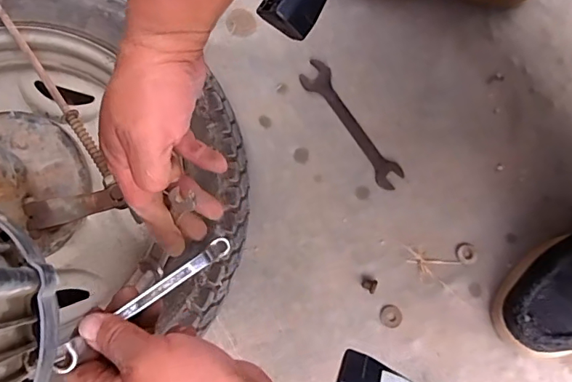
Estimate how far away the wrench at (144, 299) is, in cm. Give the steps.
Opposite edges: (54, 368), (226, 238)
True span parallel to the image plane ≈ 14.5 cm
Span in pixels = √((226 - 54)² + (368 - 238)²) = 216 px
Focal length ≈ 470 px
Depth = focal length · true span / span in pixels = 470 · 14.5 / 216 = 31.6 cm
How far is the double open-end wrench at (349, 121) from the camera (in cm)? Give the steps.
Opposite edges: (310, 59), (402, 179)
True span parallel to the image plane ≈ 16.9 cm
Span in pixels = √((402 - 310)² + (179 - 59)²) = 151 px
Depth = focal length · true span / span in pixels = 470 · 16.9 / 151 = 52.6 cm
